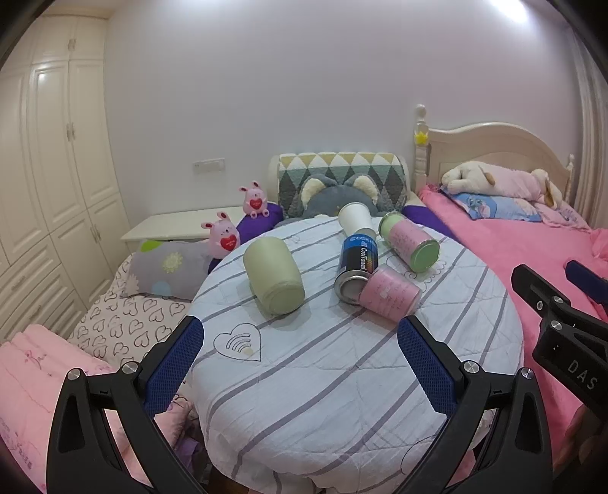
Toward the pink cup at <387, 294>, the white paper cup at <353, 217> must move in the image in this vertical direction: down.
The way the patterned cushion at <385, 168> must go, vertically in the frame, to land at the pink cup at <387, 294> is down.
the white paper cup at <353, 217> is the destination; in depth from the camera, the patterned cushion at <385, 168> goes closer
